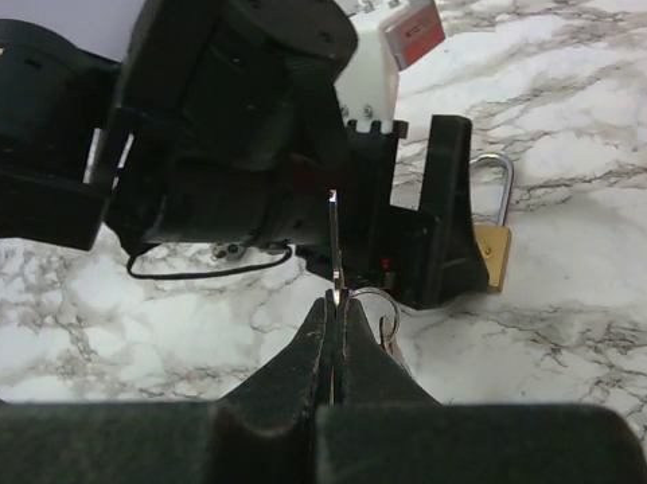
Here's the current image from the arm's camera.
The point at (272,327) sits 43 centimeters from the camera.
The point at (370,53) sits 26 centimeters from the camera.
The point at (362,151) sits 27 centimeters from the camera.
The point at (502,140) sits 41 centimeters from the camera.
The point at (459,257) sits 30 centimeters from the camera.
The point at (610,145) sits 36 centimeters from the camera.
